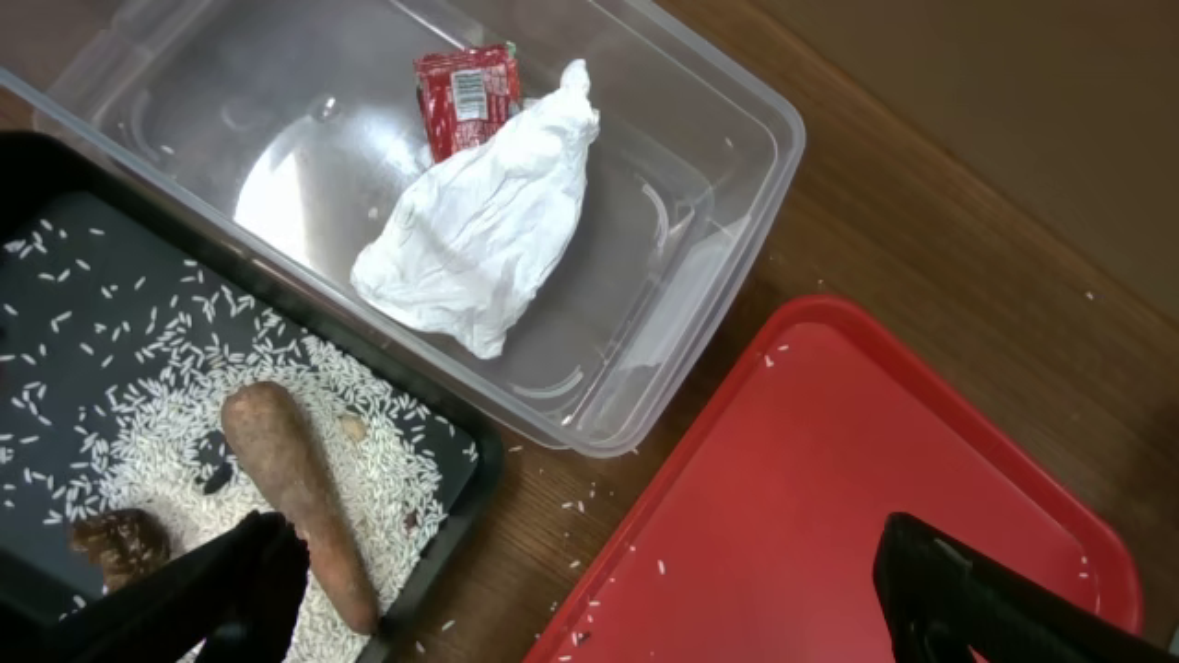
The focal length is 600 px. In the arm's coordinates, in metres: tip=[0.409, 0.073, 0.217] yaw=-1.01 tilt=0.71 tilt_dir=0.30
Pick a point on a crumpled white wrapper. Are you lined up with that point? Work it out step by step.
Crumpled white wrapper: pixel (483, 231)
Where the gripper would land if lowered straight down: (494, 491)
Error right in the image ≈ -0.013 m
Error up in the image ≈ 0.128 m
Image right, in the arm's axes = (cos(yaw), sin(yaw)) = (cos(-1.01), sin(-1.01)) = (0.532, -0.847)
Image up, in the arm's axes = (-sin(yaw), cos(yaw)) = (0.847, 0.532)
Move = error right × image right + error up × image up = -0.013 × (0.532, -0.847) + 0.128 × (0.847, 0.532) = (0.101, 0.079) m
Target = tip + move = (0.409, 0.073) + (0.101, 0.079) = (0.510, 0.152) m
Distance to move = √(0.101² + 0.079²) = 0.128 m
Lined up (within 0.02 m)? 0.128 ≥ 0.02, so no
